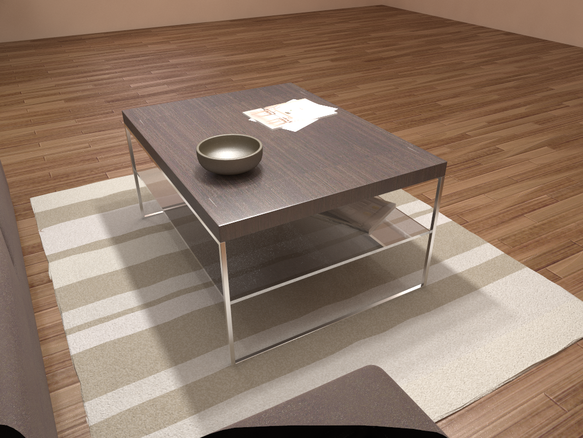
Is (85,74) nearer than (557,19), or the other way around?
(85,74)

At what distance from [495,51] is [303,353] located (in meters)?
4.93

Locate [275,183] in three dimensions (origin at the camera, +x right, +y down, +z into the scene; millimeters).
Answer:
(-50, -114, 1617)

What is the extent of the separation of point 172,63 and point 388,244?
400 centimetres

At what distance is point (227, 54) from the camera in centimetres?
544

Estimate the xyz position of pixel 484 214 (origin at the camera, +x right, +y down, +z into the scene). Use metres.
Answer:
(0.97, -0.02, 2.54)

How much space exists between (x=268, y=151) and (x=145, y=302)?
76cm

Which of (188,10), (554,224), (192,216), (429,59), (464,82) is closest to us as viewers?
(192,216)

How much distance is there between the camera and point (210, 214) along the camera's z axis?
57.1 inches

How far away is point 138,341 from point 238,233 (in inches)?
25.8

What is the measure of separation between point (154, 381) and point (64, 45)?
5.34 meters

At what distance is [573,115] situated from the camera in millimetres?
3779

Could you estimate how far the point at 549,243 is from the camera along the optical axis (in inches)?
91.2

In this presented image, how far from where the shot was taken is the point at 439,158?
177cm

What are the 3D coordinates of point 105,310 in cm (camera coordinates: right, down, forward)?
(-71, 35, 193)

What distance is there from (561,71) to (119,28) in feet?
17.1

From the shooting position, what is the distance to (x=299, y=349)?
175cm

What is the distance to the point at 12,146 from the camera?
3.31 meters

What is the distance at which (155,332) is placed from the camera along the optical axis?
1.83 meters

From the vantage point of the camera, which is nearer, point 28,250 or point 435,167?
point 435,167

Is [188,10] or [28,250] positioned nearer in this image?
[28,250]

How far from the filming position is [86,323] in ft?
6.13

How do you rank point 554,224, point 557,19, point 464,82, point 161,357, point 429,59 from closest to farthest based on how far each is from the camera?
point 161,357 < point 554,224 < point 464,82 < point 429,59 < point 557,19
